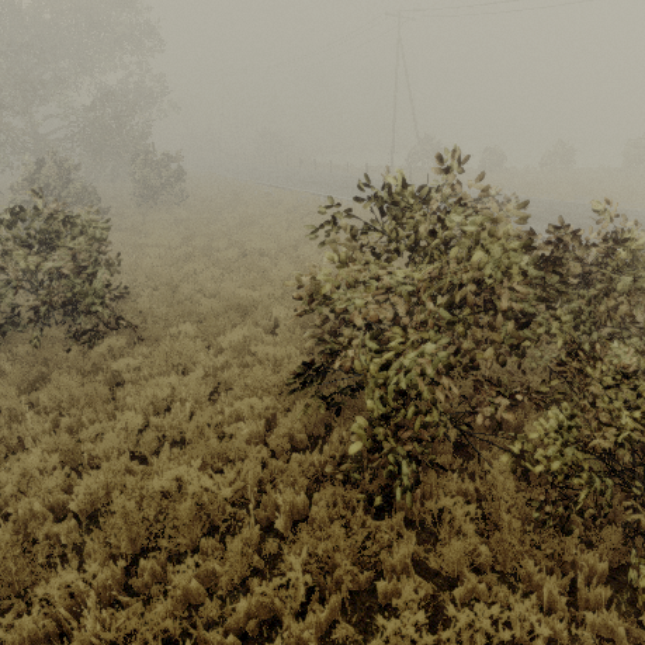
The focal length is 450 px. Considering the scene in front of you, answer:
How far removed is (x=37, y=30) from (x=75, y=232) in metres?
27.9

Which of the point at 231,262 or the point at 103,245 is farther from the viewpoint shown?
the point at 231,262

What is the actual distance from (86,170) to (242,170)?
12.1m

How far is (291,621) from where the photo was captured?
3.99m

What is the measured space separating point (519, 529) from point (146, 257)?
43.0 ft

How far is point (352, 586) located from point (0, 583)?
330 cm

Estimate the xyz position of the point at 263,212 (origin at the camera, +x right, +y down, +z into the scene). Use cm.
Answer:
(-257, -499, 2008)

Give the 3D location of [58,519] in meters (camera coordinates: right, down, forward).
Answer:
(-3.01, 2.23, 5.64)

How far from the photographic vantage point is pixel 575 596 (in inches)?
166

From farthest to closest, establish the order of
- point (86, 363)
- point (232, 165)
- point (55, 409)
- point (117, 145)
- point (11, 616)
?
point (232, 165)
point (117, 145)
point (86, 363)
point (55, 409)
point (11, 616)

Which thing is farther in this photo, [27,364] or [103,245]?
[103,245]

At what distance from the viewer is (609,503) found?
3993mm

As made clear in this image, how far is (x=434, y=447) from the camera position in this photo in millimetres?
5802

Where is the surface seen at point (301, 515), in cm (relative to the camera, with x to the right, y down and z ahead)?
(-21, 216, 532)

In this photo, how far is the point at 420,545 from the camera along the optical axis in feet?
16.1

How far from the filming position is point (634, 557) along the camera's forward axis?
3.93 meters

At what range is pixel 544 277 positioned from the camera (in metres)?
5.46

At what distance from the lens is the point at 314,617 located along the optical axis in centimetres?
412

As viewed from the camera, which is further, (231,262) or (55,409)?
(231,262)

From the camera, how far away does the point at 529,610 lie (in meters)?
3.94

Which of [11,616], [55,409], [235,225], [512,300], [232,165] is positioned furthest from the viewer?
[232,165]
